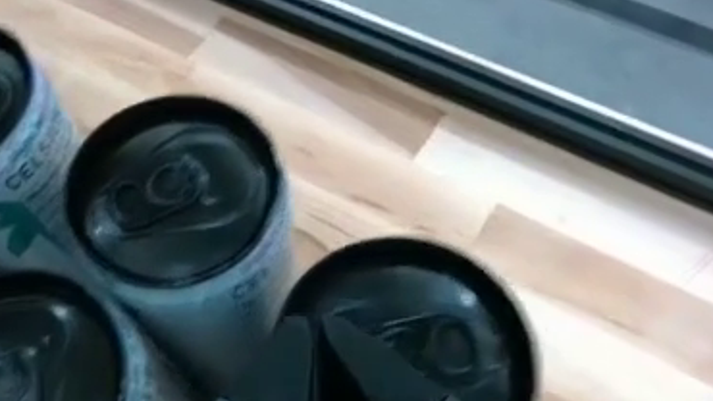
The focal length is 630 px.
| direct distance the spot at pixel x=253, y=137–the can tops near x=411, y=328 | 6 cm |
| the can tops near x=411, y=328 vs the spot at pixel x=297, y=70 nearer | The can tops near x=411, y=328 |
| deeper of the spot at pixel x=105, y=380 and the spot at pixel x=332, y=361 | The spot at pixel x=105, y=380 |
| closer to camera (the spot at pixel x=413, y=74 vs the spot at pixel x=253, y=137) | The spot at pixel x=253, y=137 |
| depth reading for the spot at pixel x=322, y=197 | 38 cm |
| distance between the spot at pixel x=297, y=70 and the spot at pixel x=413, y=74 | 8 cm |
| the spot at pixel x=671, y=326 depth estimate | 35 cm |
